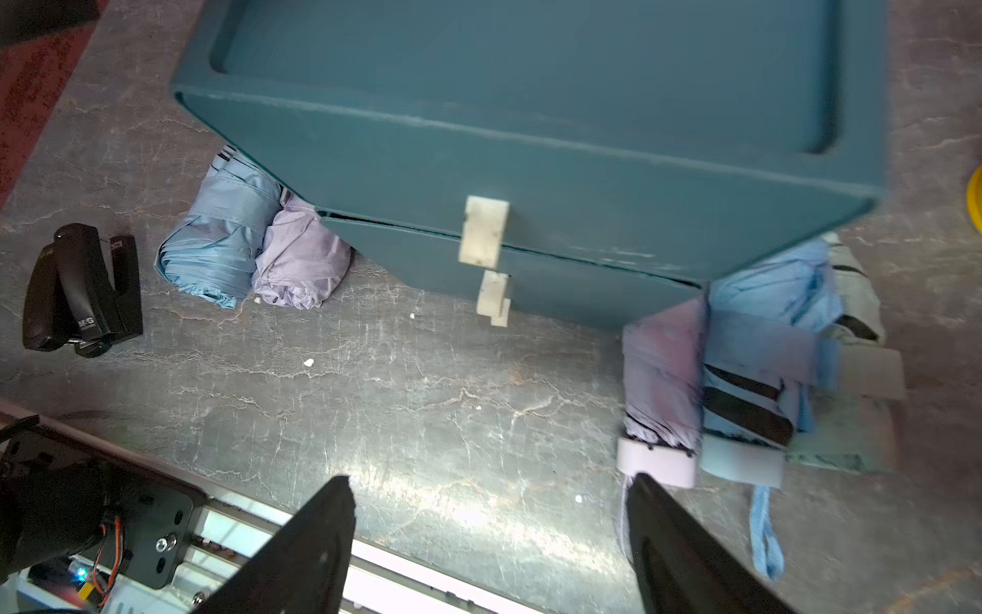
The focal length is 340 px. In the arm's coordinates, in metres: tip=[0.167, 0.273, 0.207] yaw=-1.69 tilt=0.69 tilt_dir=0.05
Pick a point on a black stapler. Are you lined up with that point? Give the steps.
Black stapler: pixel (80, 287)
Where the gripper would land if it went straight down: (517, 422)
Gap right in the picture ≈ -0.382 m
Gap up in the picture ≈ 0.101 m
Picture right, in the arm's axes = (cos(yaw), sin(yaw)) = (cos(-1.69), sin(-1.69)) = (-0.119, -0.993)
Picture up, in the arm's axes = (-sin(yaw), cos(yaw)) = (0.993, -0.119)
Move = gap right * picture right + gap up * picture up = -0.382 * (-0.119, -0.993) + 0.101 * (0.993, -0.119) = (0.146, 0.367) m
New position = tip + move = (0.167, 0.273) + (0.146, 0.367) = (0.313, 0.640) m
Length of the move = sqrt(0.146^2 + 0.367^2) = 0.395 m
Lined up (within 0.02 m)? 0.395 >= 0.02, so no
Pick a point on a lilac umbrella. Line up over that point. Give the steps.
Lilac umbrella: pixel (662, 371)
Where the gripper would land if it went straight down: (517, 422)
Gap right in the picture ≈ 0.105 m
Gap up in the picture ≈ 0.039 m
Picture right, in the arm's axes = (cos(yaw), sin(yaw)) = (cos(-1.69), sin(-1.69)) = (-0.119, -0.993)
Picture up, in the arm's axes = (-sin(yaw), cos(yaw)) = (0.993, -0.119)
Move = gap right * picture right + gap up * picture up = 0.105 * (-0.119, -0.993) + 0.039 * (0.993, -0.119) = (0.026, -0.109) m
New position = tip + move = (0.167, 0.273) + (0.026, -0.109) = (0.193, 0.164) m
Length of the move = sqrt(0.026^2 + (-0.109)^2) = 0.112 m
Lined up before moving (within 0.02 m)? 0.112 >= 0.02, so no
